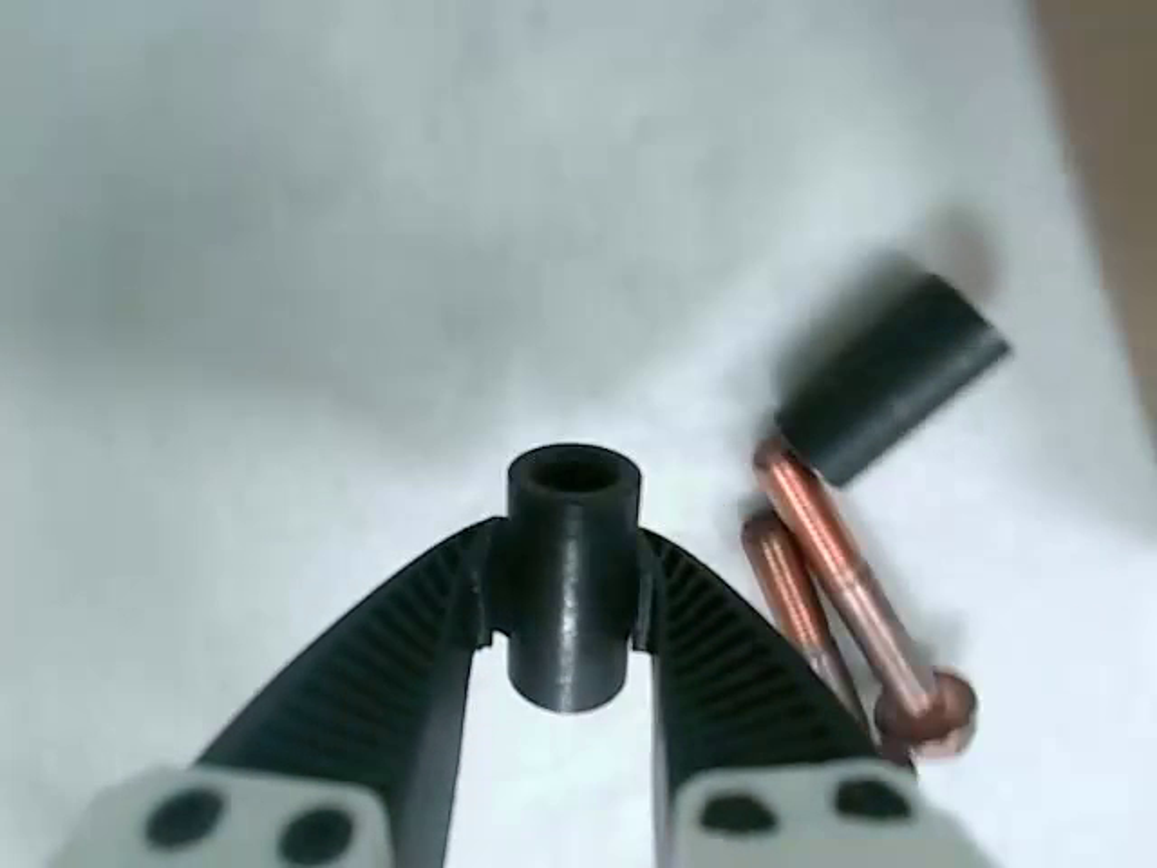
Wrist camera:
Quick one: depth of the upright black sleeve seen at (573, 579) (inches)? 4.6 in
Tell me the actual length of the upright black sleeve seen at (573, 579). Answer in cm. 4.1 cm
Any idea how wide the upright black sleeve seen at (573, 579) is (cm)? 2.4 cm
